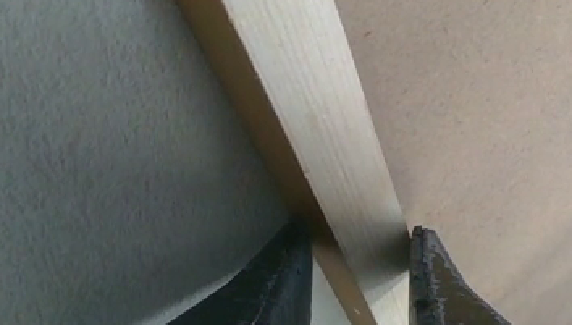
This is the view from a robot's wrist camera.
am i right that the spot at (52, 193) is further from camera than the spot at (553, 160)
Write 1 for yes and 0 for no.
0
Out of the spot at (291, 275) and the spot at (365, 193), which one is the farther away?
Farther: the spot at (365, 193)
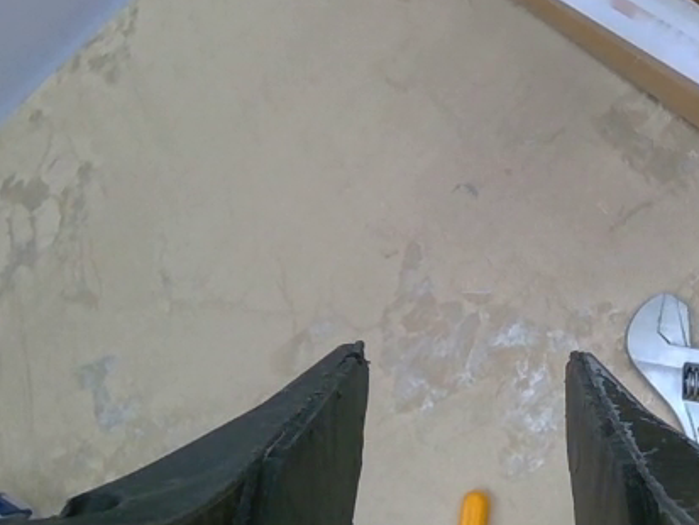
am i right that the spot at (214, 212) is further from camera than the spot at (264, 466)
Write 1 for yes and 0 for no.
1
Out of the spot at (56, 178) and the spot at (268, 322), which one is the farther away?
Farther: the spot at (56, 178)
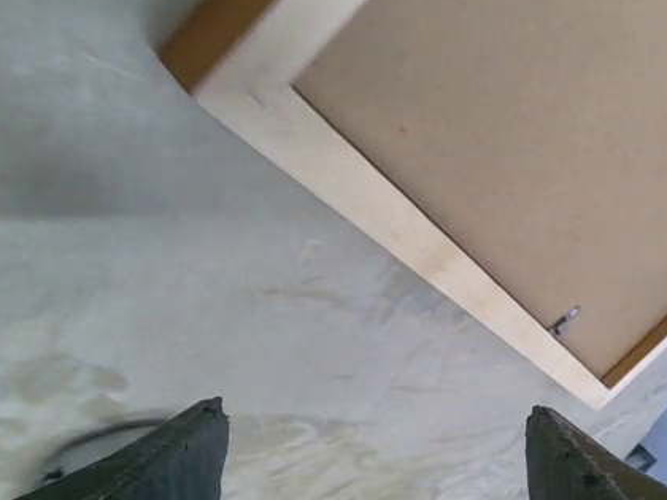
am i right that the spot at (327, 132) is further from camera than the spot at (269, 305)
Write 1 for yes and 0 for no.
0
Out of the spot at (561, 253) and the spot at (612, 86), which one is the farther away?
Farther: the spot at (561, 253)
